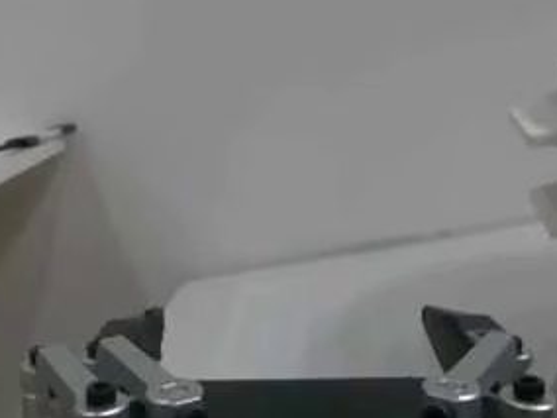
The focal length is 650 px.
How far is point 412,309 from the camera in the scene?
2.049 feet

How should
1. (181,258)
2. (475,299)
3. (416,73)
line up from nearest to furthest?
1. (475,299)
2. (416,73)
3. (181,258)

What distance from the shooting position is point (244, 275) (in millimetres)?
803

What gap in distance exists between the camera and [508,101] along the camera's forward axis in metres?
0.73

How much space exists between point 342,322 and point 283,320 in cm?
6.4

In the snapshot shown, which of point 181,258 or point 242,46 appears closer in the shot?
point 242,46

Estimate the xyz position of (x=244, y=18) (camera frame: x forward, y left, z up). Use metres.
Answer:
(0.721, 0.039, 0.215)

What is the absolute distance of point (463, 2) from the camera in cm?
69.7

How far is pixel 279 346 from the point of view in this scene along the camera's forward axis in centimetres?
60.8

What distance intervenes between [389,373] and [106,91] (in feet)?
1.52

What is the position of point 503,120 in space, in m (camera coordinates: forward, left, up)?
(0.735, -0.253, 0.100)

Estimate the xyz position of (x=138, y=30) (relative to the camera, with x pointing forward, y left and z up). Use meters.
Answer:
(0.734, 0.163, 0.207)

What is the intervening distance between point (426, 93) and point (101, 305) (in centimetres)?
49.0

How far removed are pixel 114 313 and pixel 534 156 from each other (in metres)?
0.55

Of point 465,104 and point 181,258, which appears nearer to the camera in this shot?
point 465,104

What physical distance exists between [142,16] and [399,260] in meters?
0.40

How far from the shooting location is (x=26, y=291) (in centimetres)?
85.3

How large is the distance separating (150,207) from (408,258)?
0.32 metres

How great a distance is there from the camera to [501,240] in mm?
734

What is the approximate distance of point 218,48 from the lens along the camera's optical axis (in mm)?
734

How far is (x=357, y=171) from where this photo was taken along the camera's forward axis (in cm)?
76.8

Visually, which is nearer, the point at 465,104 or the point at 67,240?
the point at 465,104

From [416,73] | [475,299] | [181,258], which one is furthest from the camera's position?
[181,258]
